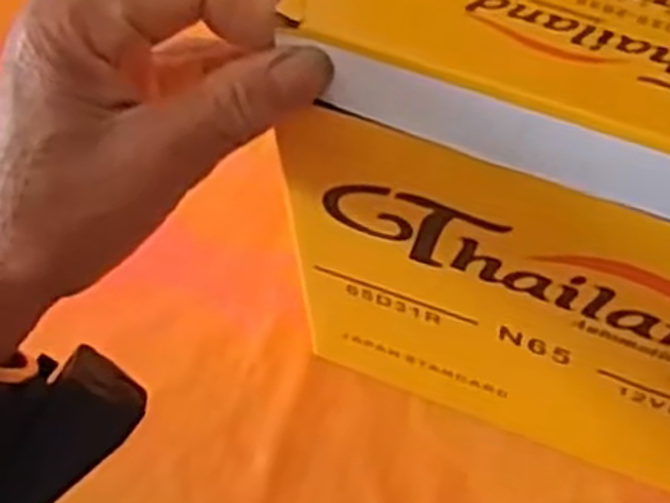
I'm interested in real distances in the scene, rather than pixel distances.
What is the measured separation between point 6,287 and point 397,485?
0.198 m

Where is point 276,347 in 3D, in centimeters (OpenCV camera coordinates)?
(-2.6, 4.3, 45.4)

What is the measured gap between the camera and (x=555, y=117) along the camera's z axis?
0.276 m

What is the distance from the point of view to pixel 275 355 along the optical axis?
45.3 centimetres

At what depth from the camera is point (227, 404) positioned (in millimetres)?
444

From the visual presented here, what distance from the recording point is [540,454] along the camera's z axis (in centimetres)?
42.1

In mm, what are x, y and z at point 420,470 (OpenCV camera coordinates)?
(36, 91, 420)

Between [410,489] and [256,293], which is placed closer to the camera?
[410,489]

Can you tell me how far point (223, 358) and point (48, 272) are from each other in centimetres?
17.8

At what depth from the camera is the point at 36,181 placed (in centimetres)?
27.3

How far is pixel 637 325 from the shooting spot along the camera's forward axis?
1.049 ft

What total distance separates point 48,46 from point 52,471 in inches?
5.44

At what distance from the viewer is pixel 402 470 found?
42.1 cm

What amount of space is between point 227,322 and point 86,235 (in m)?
0.189

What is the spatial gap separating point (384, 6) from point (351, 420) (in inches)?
7.89

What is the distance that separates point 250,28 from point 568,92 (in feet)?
0.292

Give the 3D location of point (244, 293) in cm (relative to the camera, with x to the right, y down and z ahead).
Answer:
(-4.1, 2.0, 47.2)

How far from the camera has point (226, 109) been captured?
0.920 ft

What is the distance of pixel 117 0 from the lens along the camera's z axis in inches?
10.76
